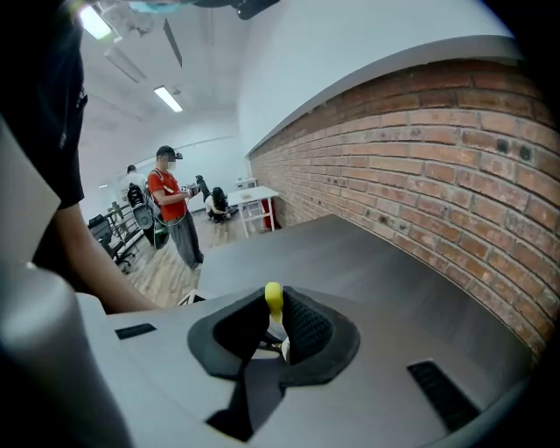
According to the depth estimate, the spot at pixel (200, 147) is 3.09 m from the camera.
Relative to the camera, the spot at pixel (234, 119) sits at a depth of 3.10 m.
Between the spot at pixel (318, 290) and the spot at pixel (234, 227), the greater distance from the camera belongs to the spot at pixel (234, 227).
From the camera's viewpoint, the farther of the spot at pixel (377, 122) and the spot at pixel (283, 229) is the spot at pixel (283, 229).
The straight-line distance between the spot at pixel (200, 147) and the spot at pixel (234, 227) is 2.58 m.
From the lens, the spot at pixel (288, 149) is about 1.20 m away.
